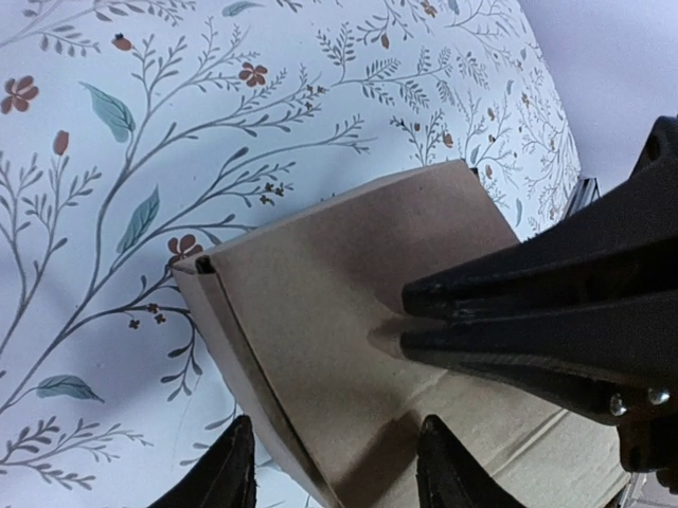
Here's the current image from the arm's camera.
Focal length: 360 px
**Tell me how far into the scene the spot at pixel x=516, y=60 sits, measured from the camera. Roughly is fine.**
0.33 meters

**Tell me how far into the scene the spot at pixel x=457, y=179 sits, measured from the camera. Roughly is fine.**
0.12 meters

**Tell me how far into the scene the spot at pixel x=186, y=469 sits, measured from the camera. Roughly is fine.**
0.13 meters

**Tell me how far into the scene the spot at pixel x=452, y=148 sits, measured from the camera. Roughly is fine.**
0.24 meters

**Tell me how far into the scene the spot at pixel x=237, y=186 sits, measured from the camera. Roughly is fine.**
0.15 meters

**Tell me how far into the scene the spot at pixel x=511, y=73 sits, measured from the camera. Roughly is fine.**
0.32 meters

